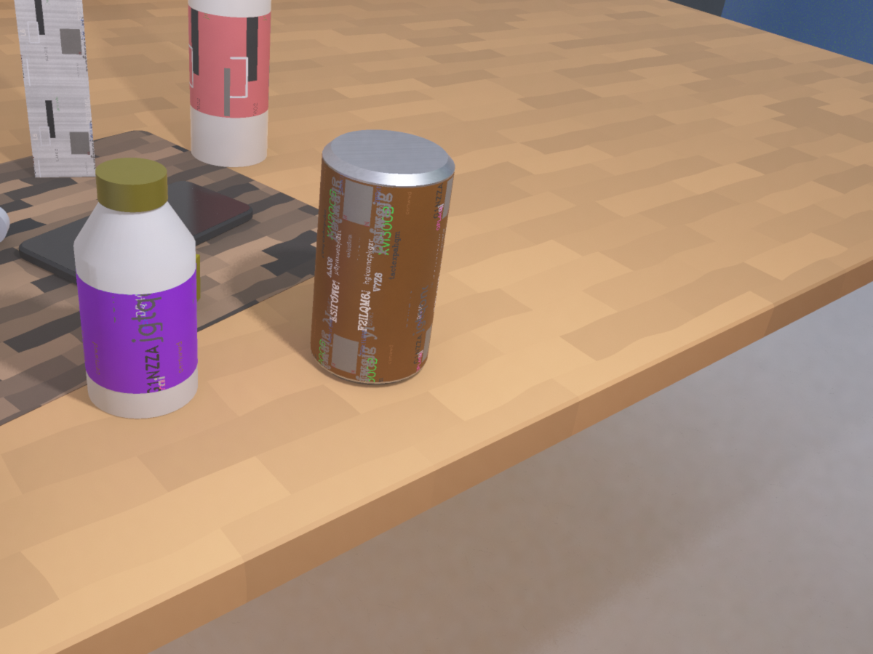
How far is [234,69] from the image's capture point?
26.10 inches

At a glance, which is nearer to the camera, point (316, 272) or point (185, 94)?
point (316, 272)

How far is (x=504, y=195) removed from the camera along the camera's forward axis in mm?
724

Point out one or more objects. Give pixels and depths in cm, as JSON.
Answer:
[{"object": "can", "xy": [378, 253], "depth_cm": 43.6}]

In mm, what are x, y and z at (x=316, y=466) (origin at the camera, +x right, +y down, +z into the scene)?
(-56, 66, 422)

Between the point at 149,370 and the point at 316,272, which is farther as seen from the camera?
the point at 316,272

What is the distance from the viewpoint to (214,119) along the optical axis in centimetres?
68.2

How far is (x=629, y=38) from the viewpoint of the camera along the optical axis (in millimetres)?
1253

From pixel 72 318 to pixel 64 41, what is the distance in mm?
217

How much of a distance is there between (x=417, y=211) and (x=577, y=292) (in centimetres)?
20.3

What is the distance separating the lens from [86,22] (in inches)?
38.85

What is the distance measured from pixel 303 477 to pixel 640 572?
3.859ft

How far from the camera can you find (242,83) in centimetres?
67.1

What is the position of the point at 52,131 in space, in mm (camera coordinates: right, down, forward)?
(-270, -137, 629)

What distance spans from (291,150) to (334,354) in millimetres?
326

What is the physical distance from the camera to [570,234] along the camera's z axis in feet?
2.22

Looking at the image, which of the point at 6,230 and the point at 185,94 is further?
the point at 185,94

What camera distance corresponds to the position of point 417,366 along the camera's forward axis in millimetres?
487
